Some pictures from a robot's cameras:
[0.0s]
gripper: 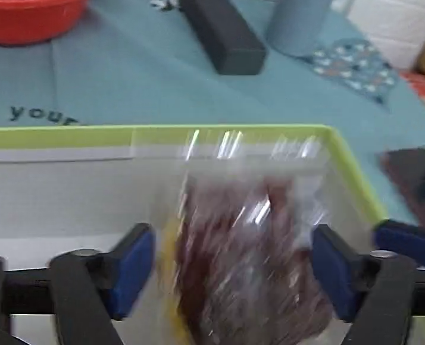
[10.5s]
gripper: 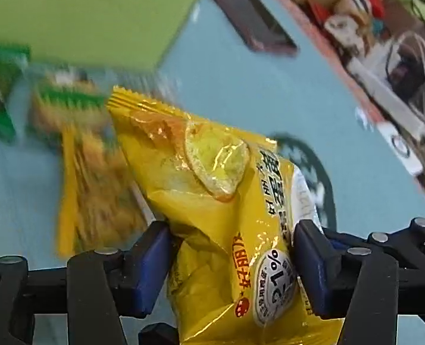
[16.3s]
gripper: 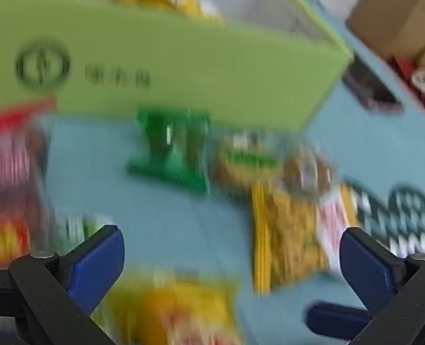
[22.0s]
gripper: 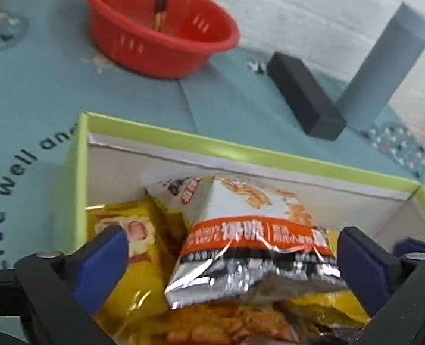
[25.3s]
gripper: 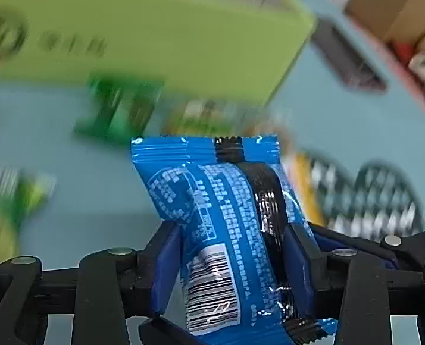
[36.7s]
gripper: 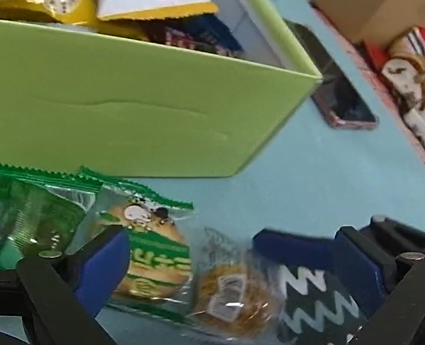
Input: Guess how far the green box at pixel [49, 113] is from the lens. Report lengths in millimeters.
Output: About 179 mm.
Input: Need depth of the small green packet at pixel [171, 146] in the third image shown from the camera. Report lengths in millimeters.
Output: About 269 mm.
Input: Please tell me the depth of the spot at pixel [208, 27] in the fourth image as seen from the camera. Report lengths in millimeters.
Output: About 524 mm.
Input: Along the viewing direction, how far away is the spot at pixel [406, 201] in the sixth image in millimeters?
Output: About 378 mm.
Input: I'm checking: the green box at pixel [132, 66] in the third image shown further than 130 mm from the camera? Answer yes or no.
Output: Yes.
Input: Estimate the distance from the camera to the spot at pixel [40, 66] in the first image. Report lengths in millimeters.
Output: About 360 mm.
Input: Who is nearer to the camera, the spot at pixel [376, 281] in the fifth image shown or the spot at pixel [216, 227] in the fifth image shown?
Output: The spot at pixel [376, 281] in the fifth image shown.
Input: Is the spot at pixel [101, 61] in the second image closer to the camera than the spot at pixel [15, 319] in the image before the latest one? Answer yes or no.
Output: No.
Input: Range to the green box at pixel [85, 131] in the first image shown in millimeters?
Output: About 204 mm.
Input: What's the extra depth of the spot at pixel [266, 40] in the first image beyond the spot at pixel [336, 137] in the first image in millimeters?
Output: About 241 mm.
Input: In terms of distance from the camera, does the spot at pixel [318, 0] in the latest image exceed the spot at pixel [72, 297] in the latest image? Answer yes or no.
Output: Yes.
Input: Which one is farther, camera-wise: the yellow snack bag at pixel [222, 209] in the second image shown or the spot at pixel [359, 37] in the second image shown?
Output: The spot at pixel [359, 37] in the second image shown.
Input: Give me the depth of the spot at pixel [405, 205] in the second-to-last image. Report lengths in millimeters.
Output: About 370 mm.
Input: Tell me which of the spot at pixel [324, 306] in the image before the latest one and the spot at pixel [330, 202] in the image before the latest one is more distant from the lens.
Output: The spot at pixel [330, 202] in the image before the latest one.
